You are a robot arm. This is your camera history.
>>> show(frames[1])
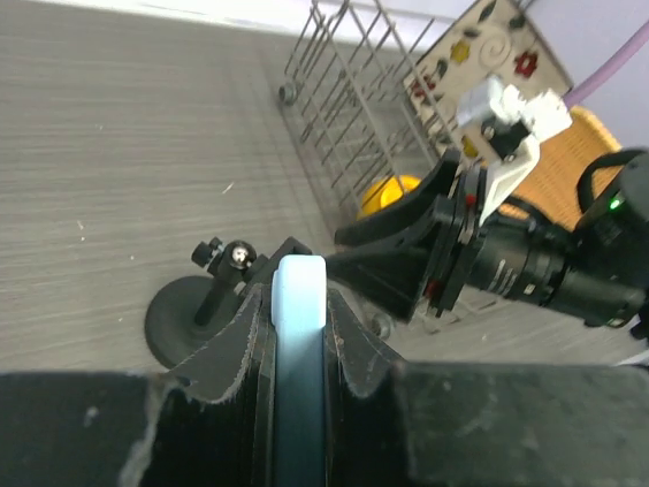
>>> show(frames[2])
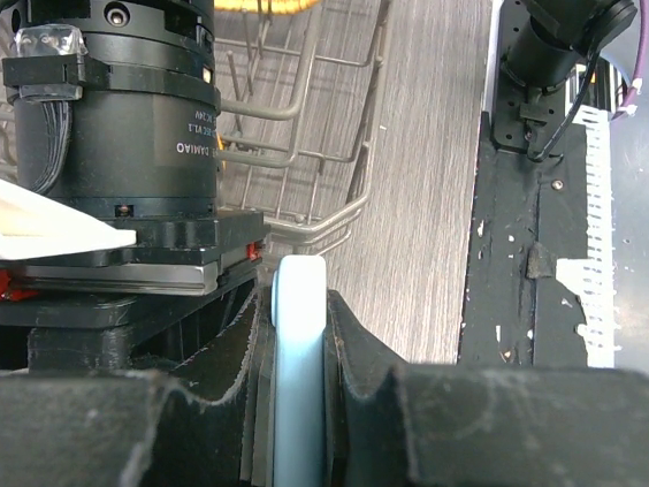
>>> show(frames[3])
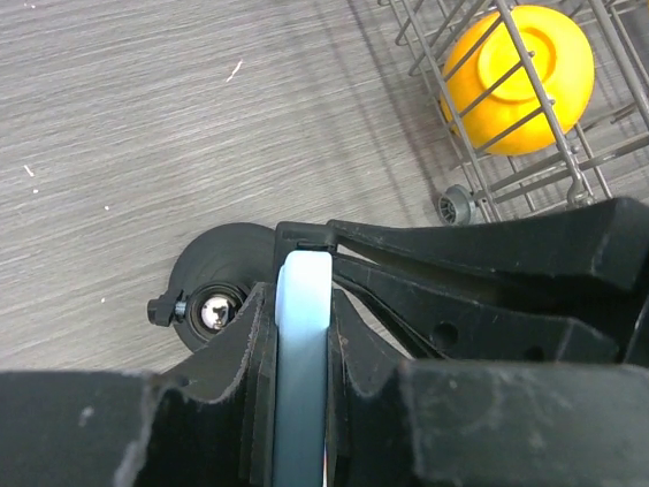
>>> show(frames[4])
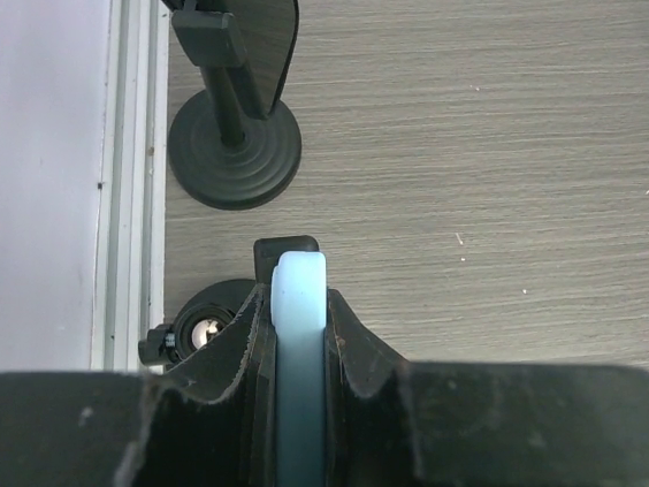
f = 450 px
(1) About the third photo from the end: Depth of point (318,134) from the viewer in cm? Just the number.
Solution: 44.3
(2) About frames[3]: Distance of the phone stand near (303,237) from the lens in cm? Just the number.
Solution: 17.4
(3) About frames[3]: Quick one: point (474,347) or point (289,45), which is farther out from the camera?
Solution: point (289,45)
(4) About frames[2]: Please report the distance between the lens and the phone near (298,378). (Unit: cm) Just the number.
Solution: 10.0
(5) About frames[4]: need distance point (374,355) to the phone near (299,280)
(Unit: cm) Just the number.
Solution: 2.8
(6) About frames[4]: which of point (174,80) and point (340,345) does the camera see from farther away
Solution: point (174,80)
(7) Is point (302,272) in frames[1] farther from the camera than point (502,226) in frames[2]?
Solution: no
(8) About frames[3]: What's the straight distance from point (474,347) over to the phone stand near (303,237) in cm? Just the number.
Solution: 7.6
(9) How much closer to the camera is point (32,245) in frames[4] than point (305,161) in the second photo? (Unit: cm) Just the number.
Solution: 13.1
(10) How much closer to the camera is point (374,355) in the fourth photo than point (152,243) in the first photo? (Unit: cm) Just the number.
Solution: 42.7
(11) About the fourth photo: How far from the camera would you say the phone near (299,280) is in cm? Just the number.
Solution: 10.9
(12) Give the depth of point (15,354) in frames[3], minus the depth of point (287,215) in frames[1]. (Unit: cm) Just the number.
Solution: -29.5
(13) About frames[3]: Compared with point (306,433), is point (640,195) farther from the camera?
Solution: yes
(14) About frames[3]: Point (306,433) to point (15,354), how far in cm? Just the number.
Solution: 31.9
